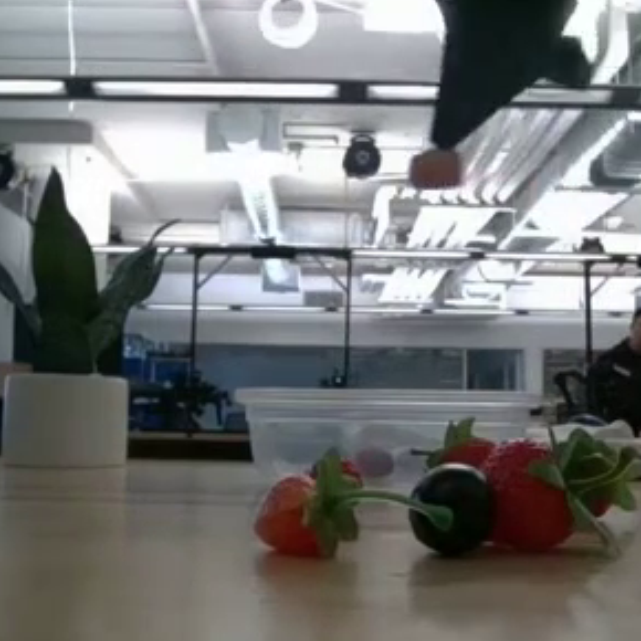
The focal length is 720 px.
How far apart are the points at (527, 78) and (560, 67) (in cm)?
7.9
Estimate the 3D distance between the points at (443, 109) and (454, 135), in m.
0.02
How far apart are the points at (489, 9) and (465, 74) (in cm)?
3.7
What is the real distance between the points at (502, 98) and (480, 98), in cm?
2.0
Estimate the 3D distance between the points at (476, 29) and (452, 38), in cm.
1.4
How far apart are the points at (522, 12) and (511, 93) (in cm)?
4.6
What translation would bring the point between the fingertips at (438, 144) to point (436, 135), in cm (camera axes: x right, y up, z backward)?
-0.2, 0.4, 0.4
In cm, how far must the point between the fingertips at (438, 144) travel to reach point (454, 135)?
1.1
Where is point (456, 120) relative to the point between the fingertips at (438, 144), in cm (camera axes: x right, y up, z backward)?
0.8, 1.0, 1.4
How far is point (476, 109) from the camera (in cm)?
40.8
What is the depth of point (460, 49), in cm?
40.5
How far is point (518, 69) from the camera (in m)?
0.41
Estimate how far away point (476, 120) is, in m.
0.42
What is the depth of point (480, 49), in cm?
39.9
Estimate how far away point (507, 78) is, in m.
0.41
